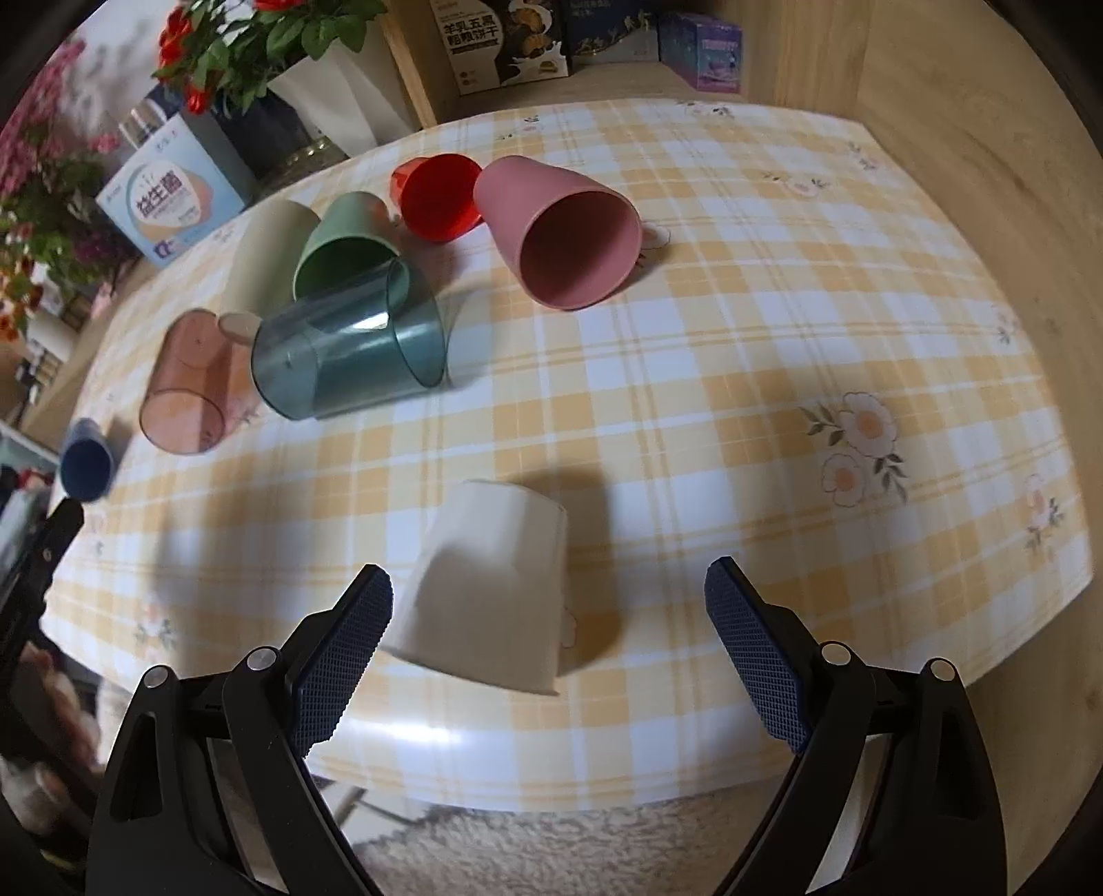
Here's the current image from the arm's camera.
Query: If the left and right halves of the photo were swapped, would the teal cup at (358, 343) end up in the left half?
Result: no
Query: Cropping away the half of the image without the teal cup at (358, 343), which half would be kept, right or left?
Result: left
